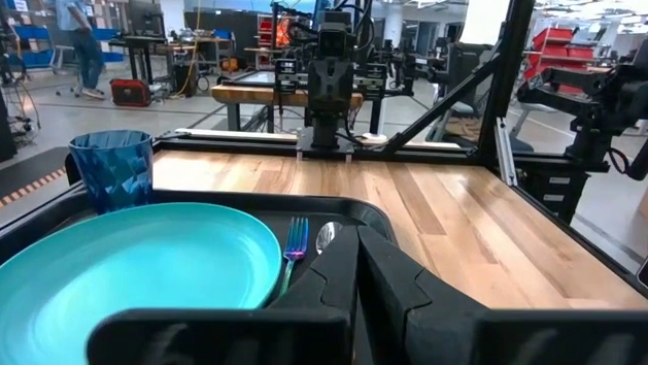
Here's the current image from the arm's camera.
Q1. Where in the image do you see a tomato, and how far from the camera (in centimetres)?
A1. This image doesn't seem to have a tomato in it.

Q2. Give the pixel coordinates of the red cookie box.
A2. I can't tell, because I don't see any red cookie box.

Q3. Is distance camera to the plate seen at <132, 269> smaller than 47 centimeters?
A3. yes

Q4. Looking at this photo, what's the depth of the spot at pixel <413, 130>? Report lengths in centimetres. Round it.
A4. about 72 centimeters

